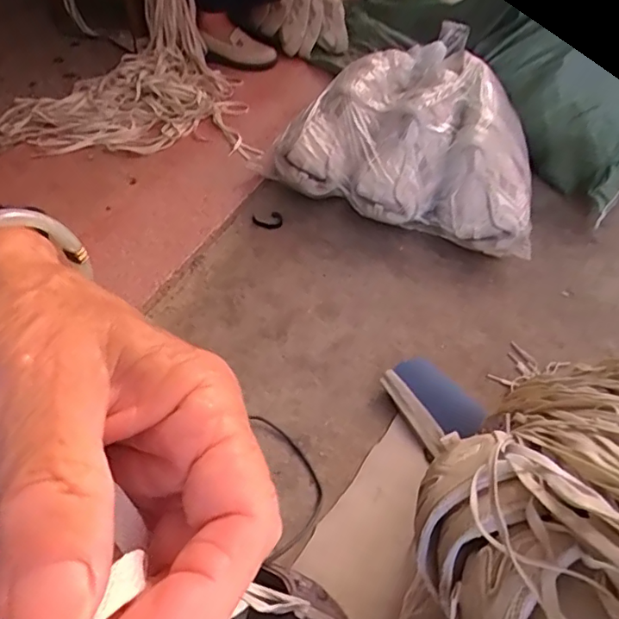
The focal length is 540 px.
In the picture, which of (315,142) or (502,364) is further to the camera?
(315,142)

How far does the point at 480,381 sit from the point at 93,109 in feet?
3.389

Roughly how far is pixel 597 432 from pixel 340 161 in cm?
73.7

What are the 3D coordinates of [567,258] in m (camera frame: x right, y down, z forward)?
(0.494, -0.098, 1.030)

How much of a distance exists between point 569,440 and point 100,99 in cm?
123.7

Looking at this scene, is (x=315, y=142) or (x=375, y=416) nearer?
(x=375, y=416)

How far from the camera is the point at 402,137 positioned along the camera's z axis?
998 millimetres

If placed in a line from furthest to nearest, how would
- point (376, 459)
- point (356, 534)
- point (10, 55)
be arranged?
point (10, 55), point (376, 459), point (356, 534)

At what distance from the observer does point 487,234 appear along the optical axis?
963mm

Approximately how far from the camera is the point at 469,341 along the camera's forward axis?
0.856 m

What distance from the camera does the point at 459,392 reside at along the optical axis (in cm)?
79.0

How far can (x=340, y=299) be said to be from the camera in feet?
2.832

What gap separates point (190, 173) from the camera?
3.606 feet

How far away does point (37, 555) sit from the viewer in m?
0.099

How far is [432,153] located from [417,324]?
0.365 meters

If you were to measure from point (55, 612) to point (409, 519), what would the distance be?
61.3 centimetres

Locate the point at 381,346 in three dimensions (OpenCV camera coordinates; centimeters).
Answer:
(10.9, 5.6, 81.7)

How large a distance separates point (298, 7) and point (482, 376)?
1175 millimetres

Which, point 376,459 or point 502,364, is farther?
point 502,364

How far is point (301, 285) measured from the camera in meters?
0.934

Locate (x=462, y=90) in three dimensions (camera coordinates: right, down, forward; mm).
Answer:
(298, -427, 1048)

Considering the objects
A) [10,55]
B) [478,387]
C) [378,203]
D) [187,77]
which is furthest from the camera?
[10,55]

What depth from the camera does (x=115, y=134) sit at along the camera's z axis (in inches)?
46.32
